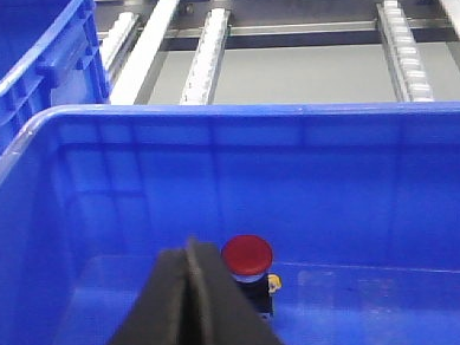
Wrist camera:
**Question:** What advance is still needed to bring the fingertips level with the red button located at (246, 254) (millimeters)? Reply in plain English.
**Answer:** The along-axis distance from the fingertips to the red button located at (246, 254) works out to 276 millimeters.

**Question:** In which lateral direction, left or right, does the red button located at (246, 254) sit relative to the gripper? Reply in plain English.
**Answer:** In the photo, the red button located at (246, 254) is found to the right of the gripper.

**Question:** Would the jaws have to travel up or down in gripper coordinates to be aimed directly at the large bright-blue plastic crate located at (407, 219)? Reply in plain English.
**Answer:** To aim directly at the large bright-blue plastic crate located at (407, 219), the end effector must shift, in its own frame, down.

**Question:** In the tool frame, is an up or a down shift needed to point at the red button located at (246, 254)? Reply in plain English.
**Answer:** For pointing at the red button located at (246, 254), the required vertical shift in the gripper's frame is down.

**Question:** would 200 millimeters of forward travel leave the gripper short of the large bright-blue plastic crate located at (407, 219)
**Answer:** Yep.

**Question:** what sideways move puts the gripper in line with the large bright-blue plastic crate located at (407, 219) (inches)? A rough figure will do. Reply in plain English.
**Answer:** Seen from the wrist camera, the large bright-blue plastic crate located at (407, 219) is offset from the fingertips by 7 inches to the right.

